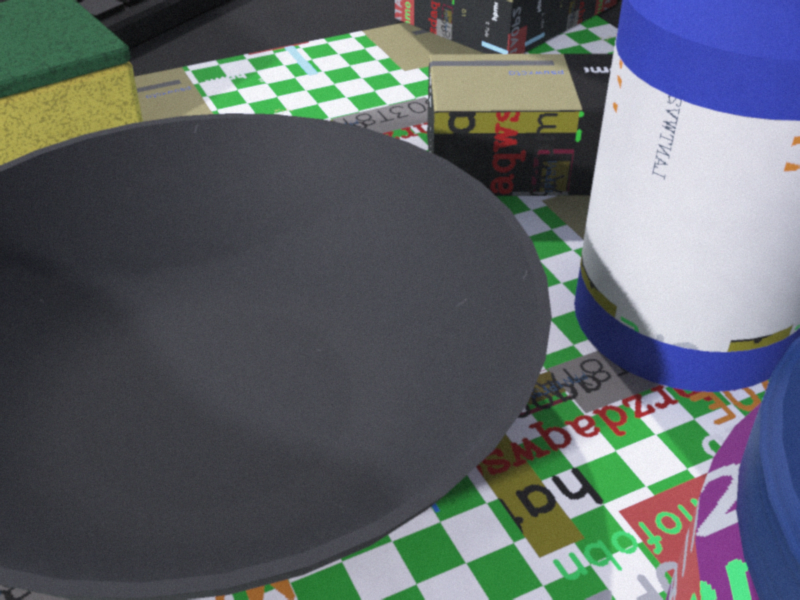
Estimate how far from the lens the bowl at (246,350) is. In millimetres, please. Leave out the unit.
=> 261
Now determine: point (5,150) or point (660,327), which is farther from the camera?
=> point (5,150)
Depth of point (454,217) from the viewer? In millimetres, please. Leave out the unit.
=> 260
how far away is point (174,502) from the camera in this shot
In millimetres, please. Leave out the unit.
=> 221
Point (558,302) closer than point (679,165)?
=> no
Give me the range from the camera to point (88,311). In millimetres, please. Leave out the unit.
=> 267
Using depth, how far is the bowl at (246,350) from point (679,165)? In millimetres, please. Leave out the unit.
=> 124
